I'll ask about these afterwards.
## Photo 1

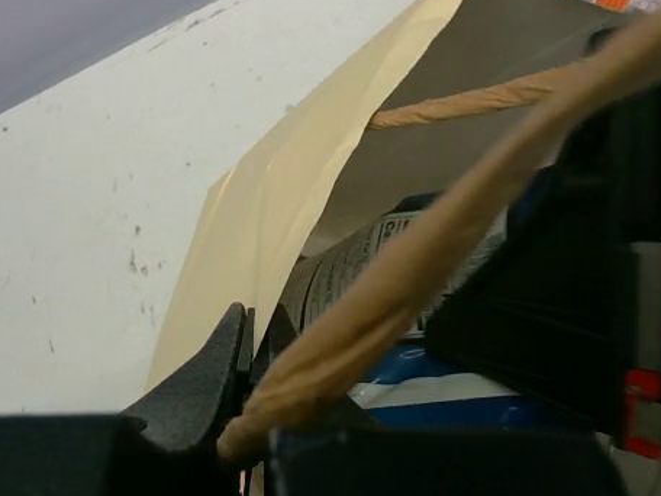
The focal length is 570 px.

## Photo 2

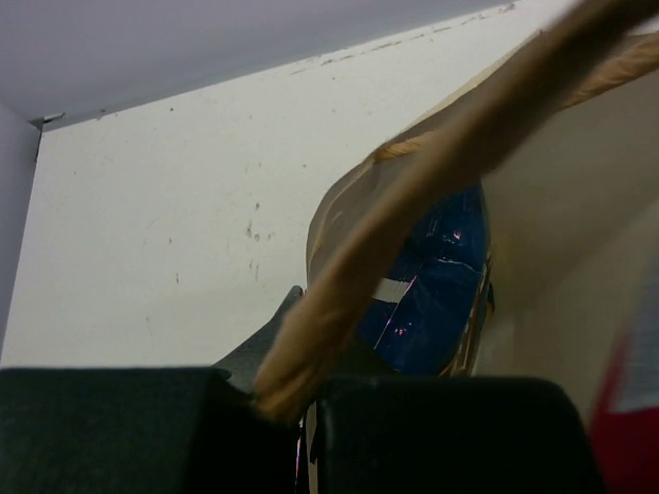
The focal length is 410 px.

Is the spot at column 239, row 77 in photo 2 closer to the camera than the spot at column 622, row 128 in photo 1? no
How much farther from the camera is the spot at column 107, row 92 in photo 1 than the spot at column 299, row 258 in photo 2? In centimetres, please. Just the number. 10.6
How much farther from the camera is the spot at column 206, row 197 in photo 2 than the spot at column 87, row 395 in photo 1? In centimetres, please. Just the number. 6.6
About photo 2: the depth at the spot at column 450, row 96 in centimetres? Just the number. 46.0
